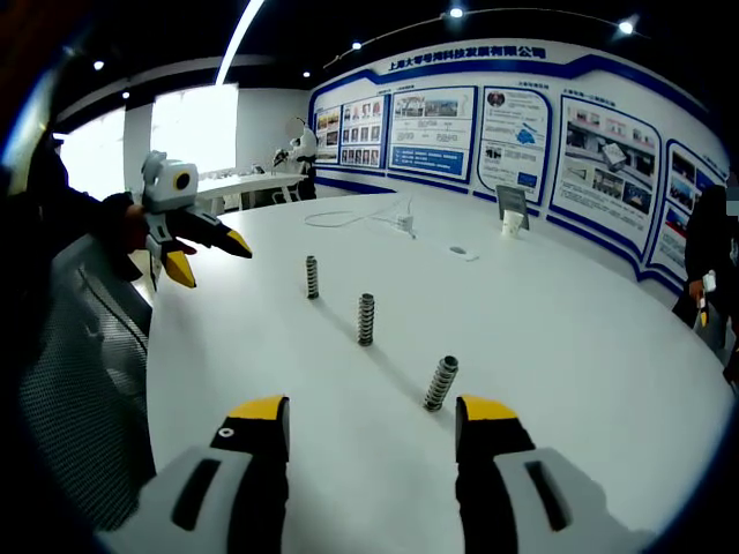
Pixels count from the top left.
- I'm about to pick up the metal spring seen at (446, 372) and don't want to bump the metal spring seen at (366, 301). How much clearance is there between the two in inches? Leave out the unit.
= 3
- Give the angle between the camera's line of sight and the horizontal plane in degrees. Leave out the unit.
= 28
